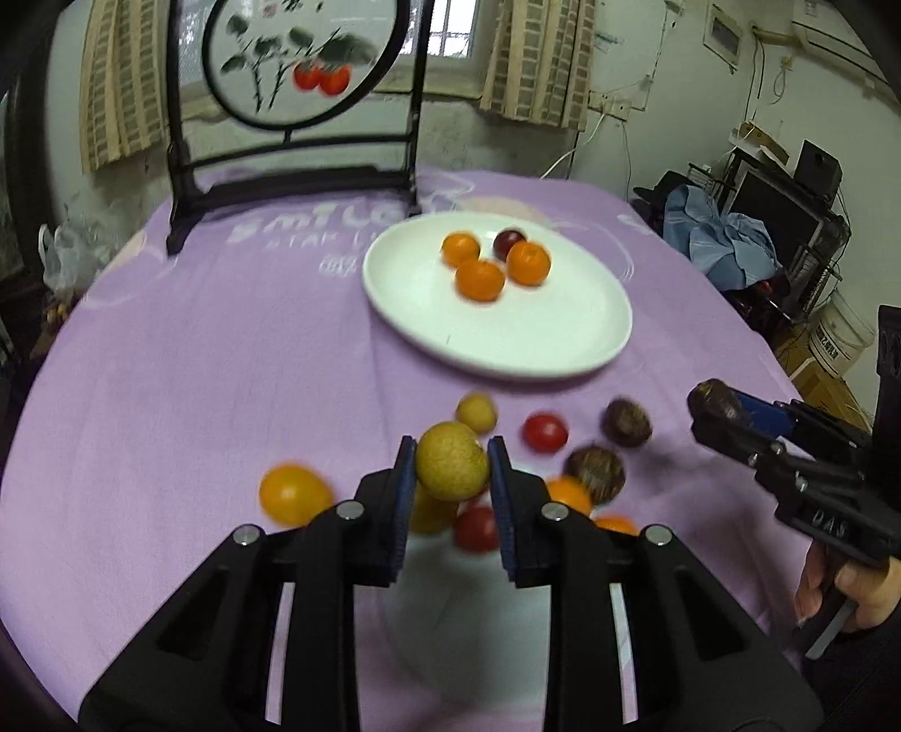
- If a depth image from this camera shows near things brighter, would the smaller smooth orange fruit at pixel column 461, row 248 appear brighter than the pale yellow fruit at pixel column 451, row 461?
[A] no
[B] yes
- A
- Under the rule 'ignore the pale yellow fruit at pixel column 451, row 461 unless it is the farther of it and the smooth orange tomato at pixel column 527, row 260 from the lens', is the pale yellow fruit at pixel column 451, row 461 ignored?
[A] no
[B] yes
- B
